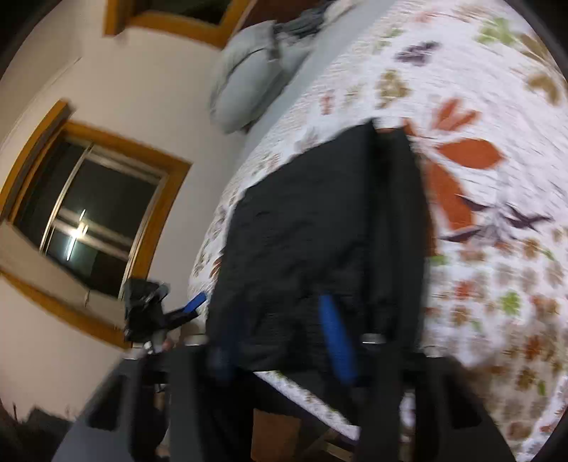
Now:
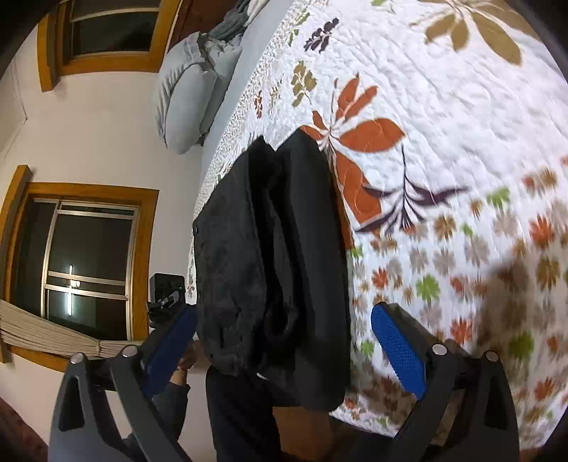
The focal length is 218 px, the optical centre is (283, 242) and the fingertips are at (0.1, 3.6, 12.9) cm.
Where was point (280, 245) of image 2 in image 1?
[384, 231]
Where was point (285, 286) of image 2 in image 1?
[384, 277]
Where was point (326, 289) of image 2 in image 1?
[412, 291]
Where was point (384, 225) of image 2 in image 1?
[474, 238]
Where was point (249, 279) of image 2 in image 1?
[341, 261]
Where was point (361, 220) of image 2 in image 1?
[451, 228]
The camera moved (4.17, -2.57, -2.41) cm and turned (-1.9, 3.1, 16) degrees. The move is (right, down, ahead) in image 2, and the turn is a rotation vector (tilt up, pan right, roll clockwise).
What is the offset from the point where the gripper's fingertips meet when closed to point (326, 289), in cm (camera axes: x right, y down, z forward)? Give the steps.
In image 1: (412, 291)
Lens distortion: too large to triangulate
Depth ≈ 13.4 cm
Right of the camera = (x - centre x) * depth / focal length = (326 - 283) * 13.4 / 218 = 2.6 cm
Down from the camera = (y - centre y) * depth / focal length = (289 - 242) * 13.4 / 218 = 2.9 cm
From the fingertips = (right, down, depth) - fingertips = (2.6, 2.9, 13.4) - (0.1, 3.6, 12.9) = (2.5, -0.7, 0.5) cm
If I closed now, would that point be between the fingertips? maybe
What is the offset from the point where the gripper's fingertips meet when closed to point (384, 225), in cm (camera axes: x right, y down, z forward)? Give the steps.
In image 1: (474, 238)
Lens distortion: too large to triangulate
Depth ≈ 11.8 cm
Right of the camera ≈ 6.0 cm
Down from the camera ≈ -1.0 cm
From the fingertips = (right, down, depth) - fingertips = (6.0, -1.0, 11.8) - (0.1, 3.6, 12.9) = (5.9, -4.6, -1.1) cm
If I closed now, would that point be between the fingertips? no
